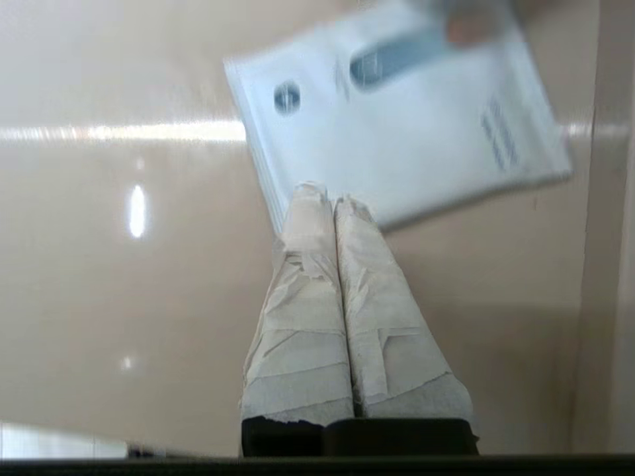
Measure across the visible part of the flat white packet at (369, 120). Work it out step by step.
Actual size ≈ 12.3 cm
Edge pixels: (253, 156), (537, 69)
Apparent size = √((537 - 253)² + (156 - 69)²) = 297 px
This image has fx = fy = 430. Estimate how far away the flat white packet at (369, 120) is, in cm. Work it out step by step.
Depth = focal length · actual size / apparent size = 430 · 12.3 / 297 = 17.8 cm
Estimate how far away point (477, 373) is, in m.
0.182
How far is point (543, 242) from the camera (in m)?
0.176
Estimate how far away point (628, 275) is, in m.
0.149
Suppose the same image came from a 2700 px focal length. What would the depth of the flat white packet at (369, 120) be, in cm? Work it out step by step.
Depth = focal length · actual size / apparent size = 2700 · 12.3 / 297 = 111.8 cm
